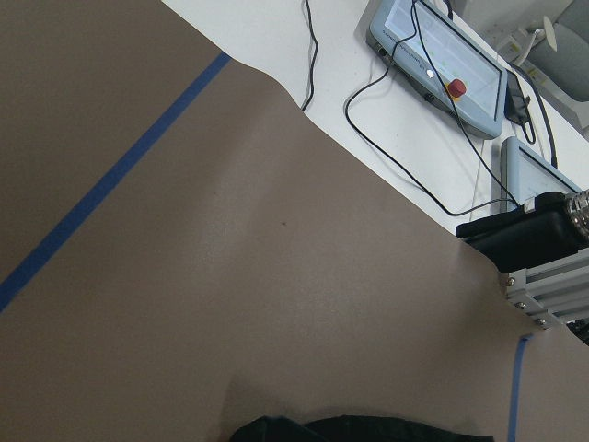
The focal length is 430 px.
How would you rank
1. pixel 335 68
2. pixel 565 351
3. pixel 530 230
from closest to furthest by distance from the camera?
pixel 530 230 → pixel 565 351 → pixel 335 68

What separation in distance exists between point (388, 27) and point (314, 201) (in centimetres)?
46.3

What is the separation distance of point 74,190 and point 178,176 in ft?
0.229

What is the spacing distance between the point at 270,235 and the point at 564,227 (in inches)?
11.62

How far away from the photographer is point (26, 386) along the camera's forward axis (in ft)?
0.727

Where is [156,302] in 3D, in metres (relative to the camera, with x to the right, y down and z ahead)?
(-0.087, 0.050, 0.271)

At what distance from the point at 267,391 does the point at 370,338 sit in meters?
0.101

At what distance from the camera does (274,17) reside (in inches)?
23.94

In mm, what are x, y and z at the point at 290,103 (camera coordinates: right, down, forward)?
(-4, -112, 399)

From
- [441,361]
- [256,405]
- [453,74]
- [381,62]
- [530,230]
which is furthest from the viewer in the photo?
[453,74]

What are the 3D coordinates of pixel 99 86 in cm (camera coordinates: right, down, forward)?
(-14.1, -10.0, 31.0)

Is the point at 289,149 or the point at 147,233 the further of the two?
the point at 289,149

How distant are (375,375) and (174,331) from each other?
159mm

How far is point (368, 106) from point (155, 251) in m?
0.449

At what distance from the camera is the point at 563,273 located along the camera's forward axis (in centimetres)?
40.4

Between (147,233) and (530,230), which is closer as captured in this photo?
(147,233)

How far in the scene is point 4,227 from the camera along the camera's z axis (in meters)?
0.244

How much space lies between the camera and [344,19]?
0.693 metres

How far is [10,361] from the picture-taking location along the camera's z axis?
22.2cm

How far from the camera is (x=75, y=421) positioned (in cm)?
22.6

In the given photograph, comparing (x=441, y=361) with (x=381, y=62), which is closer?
(x=441, y=361)

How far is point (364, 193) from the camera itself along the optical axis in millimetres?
406

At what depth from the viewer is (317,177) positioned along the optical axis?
0.382 metres
